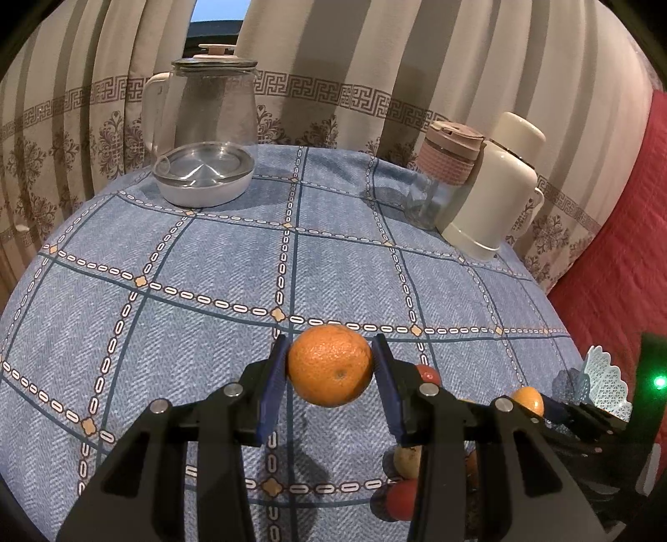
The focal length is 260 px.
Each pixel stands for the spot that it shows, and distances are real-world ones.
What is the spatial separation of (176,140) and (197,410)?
35.8 cm

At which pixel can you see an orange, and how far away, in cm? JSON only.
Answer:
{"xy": [329, 365], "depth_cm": 9.8}

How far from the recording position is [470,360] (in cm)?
21.5

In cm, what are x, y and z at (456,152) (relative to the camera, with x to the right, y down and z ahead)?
(17.2, -16.7, 29.2)

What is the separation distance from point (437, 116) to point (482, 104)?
127mm

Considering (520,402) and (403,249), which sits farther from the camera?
(403,249)

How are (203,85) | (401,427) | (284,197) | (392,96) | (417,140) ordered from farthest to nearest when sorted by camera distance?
(417,140), (392,96), (284,197), (203,85), (401,427)

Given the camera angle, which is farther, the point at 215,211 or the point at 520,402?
the point at 215,211

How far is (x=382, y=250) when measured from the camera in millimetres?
304

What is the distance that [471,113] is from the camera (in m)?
0.394

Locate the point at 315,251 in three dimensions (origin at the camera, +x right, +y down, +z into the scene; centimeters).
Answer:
(-1.6, -2.5, 27.0)

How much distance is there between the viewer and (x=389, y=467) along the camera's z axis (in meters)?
0.132

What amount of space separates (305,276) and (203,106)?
0.811 ft

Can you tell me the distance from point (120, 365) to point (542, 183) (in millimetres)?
817

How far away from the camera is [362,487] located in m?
0.119

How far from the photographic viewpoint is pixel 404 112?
0.437 m

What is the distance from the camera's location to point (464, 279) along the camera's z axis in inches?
12.03

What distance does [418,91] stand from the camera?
0.400 meters

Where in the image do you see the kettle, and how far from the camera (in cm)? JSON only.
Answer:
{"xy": [209, 112], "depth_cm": 25.0}
